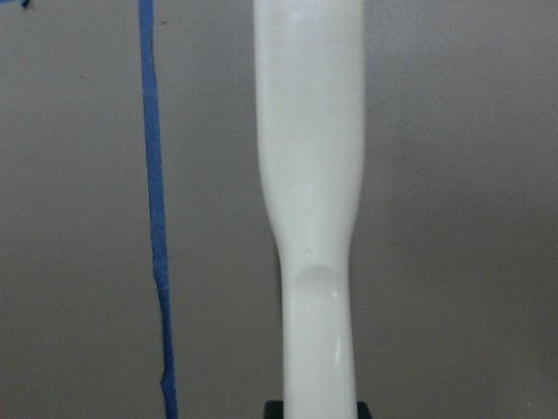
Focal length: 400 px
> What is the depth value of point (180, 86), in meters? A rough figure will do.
0.25 m.
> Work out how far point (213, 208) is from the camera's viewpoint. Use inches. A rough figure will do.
10 in.
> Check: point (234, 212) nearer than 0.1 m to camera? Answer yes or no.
No.
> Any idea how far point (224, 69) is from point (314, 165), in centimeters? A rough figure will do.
14 cm.
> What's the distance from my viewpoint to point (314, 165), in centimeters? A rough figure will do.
14 cm.
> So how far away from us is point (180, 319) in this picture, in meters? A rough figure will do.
0.25 m.
